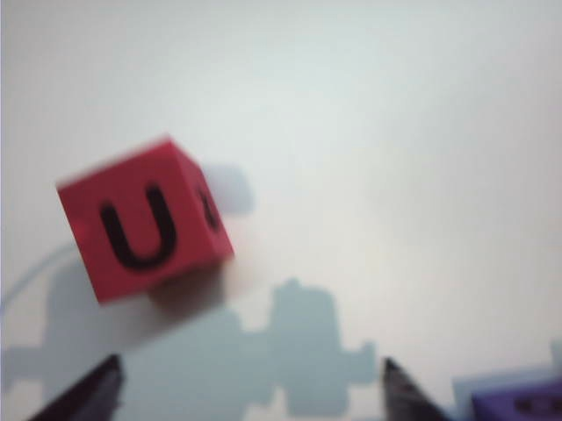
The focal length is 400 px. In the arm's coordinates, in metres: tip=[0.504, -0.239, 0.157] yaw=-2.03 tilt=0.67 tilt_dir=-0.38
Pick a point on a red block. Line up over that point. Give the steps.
Red block: at (143, 215)
Going straight down, the gripper lands at: (283, 320)
Error right in the image ≈ -0.053 m
Error up in the image ≈ 0.045 m
Image right, in the arm's axes = (cos(yaw), sin(yaw)) = (cos(-2.03), sin(-2.03)) = (-0.443, -0.896)
Image up, in the arm's axes = (-sin(yaw), cos(yaw)) = (0.896, -0.443)
Move = error right · image right + error up · image up = -0.053 · (-0.443, -0.896) + 0.045 · (0.896, -0.443) = (0.064, 0.028) m
Target = tip + move = (0.504, -0.239) + (0.064, 0.028) = (0.568, -0.211) m
Distance to move = √(0.064² + 0.028²) = 0.070 m
Lined up already (within 0.02 m)? 0.070 ≥ 0.02, so no
